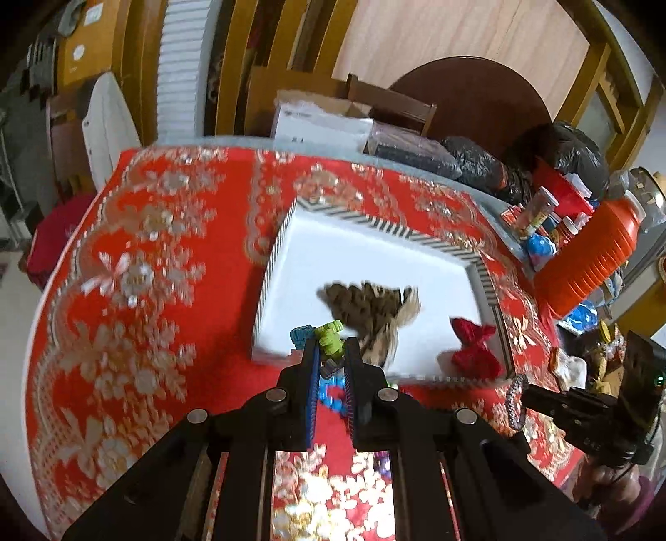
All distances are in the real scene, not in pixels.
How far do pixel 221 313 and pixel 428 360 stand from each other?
0.24 metres

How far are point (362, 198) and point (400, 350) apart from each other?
0.952ft

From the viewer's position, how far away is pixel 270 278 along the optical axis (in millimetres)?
261

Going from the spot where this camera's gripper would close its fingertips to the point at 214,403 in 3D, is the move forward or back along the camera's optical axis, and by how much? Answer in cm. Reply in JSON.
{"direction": "forward", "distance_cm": 6.2}

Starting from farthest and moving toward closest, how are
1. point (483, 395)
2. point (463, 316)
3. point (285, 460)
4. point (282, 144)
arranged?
point (282, 144)
point (463, 316)
point (483, 395)
point (285, 460)

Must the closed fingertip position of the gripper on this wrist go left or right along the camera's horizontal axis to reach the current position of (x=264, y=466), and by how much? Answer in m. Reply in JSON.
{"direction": "left", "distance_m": 0.017}

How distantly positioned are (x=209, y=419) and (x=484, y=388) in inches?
13.34

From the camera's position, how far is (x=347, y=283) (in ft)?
1.03

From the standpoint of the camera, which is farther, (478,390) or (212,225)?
(212,225)

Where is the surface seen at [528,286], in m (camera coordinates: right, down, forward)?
(0.423, 0.015, 0.439)

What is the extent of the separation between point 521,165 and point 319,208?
131.3 centimetres

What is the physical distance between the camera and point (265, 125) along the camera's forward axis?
819 mm

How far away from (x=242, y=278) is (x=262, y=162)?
27.6 centimetres

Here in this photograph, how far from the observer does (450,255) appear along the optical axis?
1.290ft

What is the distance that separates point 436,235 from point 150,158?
0.58m

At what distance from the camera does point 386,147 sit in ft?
2.04

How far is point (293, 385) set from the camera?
0.09 m

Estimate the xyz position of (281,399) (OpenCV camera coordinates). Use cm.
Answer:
(-1.7, 3.9, 7.6)

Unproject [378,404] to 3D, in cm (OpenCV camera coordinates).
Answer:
(1.5, 4.1, 7.6)

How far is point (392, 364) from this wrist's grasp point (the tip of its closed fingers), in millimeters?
160

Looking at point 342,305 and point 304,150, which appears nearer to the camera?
point 342,305

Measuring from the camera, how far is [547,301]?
39.1 centimetres

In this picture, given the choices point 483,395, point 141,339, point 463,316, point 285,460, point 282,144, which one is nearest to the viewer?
point 285,460

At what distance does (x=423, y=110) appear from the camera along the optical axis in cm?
80.5

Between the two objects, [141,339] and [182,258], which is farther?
[182,258]

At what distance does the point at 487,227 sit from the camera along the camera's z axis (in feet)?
1.83

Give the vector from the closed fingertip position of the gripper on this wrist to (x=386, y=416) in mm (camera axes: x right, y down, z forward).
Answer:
(17, 9, -57)
